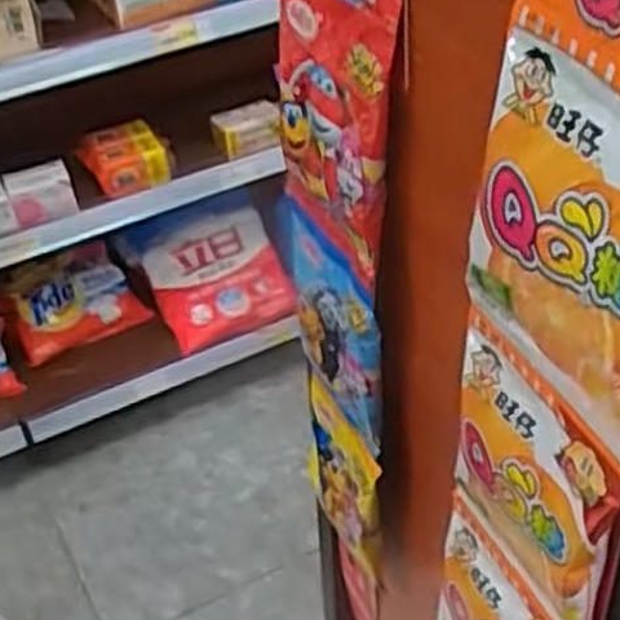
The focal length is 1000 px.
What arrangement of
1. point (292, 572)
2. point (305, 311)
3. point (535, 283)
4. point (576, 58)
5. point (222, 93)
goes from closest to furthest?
point (576, 58), point (535, 283), point (305, 311), point (292, 572), point (222, 93)

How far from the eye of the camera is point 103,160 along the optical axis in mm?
1742

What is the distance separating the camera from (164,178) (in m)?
1.777

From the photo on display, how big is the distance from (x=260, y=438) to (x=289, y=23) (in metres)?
1.644

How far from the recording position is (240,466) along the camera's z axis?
77.31 inches

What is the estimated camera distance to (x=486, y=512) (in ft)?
1.277

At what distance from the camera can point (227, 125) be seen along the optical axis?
1790 millimetres

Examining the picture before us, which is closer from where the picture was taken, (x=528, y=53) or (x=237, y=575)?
(x=528, y=53)

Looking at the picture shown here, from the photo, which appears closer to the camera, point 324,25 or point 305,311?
point 324,25

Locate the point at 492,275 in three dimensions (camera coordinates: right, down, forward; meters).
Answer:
(0.059, -0.011, 0.319)

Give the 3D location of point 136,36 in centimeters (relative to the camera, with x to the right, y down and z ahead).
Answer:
(-26.0, -40.9, 153.7)

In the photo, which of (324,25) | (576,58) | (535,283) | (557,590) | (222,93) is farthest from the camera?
(222,93)

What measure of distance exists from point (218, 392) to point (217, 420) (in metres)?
0.061

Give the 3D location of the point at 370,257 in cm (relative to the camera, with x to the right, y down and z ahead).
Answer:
(2.5, -2.2, 41.9)

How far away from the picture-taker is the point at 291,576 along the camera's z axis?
1.736 metres

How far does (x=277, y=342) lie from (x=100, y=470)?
0.449m

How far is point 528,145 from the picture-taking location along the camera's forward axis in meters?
0.289

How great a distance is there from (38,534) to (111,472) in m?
0.198

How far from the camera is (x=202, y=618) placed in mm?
1706

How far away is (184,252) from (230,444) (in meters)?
0.410

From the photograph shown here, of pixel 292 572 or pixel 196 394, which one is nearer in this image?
pixel 292 572

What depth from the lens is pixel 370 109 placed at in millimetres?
376

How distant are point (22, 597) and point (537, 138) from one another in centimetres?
172.8
